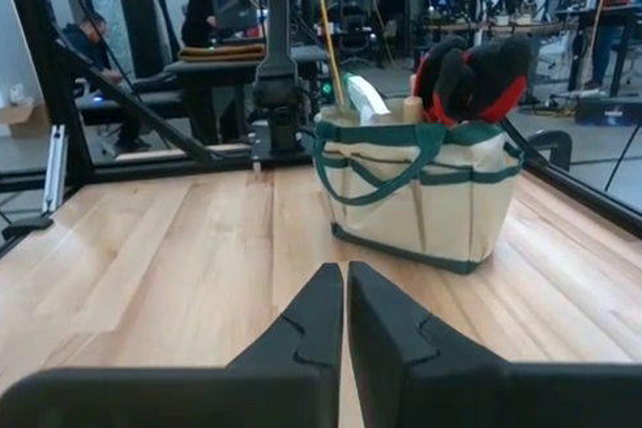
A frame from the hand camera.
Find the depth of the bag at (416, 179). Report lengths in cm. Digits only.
37.8
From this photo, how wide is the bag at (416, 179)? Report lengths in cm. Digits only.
17.5
